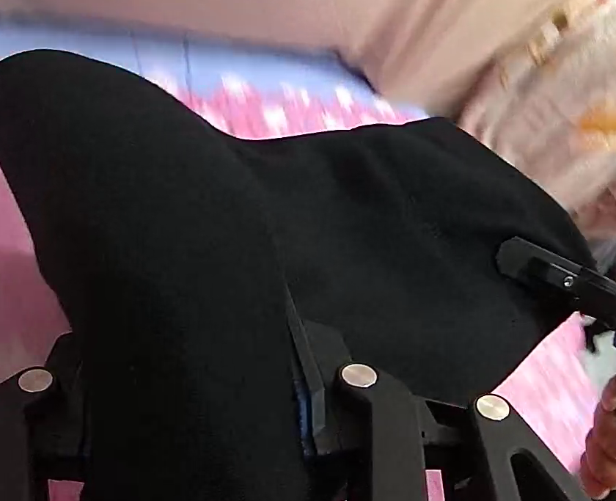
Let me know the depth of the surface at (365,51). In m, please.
0.688 metres
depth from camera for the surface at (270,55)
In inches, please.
24.3 inches
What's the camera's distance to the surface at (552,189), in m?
0.704 metres
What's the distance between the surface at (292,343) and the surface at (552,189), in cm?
76.0 centimetres
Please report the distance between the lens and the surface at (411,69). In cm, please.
70.5 centimetres
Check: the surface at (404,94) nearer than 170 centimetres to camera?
Yes
